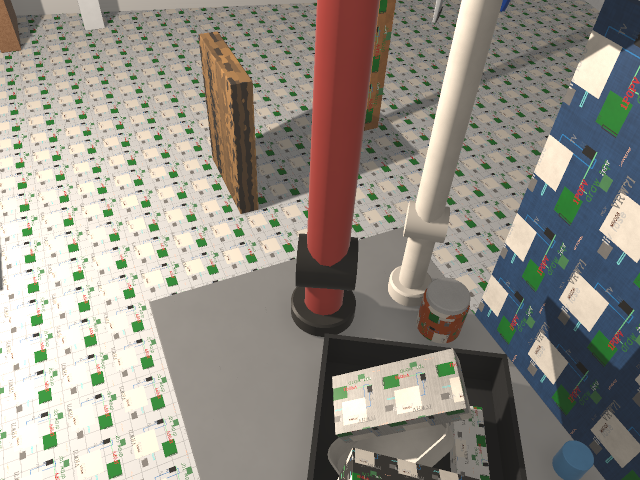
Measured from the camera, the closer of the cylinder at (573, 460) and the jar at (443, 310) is the cylinder.
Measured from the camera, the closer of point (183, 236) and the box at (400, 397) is the box at (400, 397).
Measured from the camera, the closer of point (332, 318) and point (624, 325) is point (332, 318).
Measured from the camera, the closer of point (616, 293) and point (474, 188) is point (616, 293).
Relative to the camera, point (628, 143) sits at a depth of 103.7 centimetres.
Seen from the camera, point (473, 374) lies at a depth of 92.1 centimetres.
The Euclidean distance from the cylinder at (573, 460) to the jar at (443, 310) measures 28.9 centimetres.
